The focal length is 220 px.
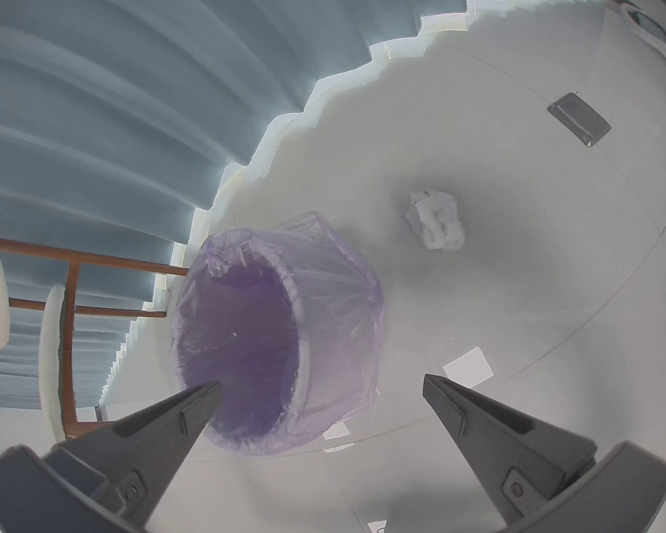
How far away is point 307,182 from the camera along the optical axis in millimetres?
504

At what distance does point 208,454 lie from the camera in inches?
19.78

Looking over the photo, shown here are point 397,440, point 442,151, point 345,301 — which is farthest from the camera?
point 442,151

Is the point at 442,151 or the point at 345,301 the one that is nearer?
the point at 345,301

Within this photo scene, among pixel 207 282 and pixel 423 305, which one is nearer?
pixel 207 282

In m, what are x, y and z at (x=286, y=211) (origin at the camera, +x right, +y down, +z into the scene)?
(-0.112, -0.135, 0.517)

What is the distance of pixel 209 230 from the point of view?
65.9cm

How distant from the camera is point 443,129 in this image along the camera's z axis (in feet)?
1.226

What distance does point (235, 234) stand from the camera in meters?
0.201

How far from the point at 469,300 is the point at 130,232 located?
3.139 ft

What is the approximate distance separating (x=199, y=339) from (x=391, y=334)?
29.3 cm

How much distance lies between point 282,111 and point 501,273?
65.9cm

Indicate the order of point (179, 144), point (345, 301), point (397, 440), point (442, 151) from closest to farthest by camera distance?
point (345, 301) → point (397, 440) → point (442, 151) → point (179, 144)

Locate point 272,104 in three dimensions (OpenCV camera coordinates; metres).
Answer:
(-0.163, -0.452, 0.513)

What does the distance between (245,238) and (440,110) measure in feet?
1.563

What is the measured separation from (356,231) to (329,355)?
292mm

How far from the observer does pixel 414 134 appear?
40.2 centimetres

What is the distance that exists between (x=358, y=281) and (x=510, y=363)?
0.907ft

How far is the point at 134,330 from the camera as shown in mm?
917

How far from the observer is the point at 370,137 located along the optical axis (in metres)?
0.449

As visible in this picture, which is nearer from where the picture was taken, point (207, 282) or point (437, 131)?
point (207, 282)

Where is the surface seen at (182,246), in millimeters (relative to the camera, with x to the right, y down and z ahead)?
(-565, -79, 713)

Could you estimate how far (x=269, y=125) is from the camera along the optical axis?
59.1cm
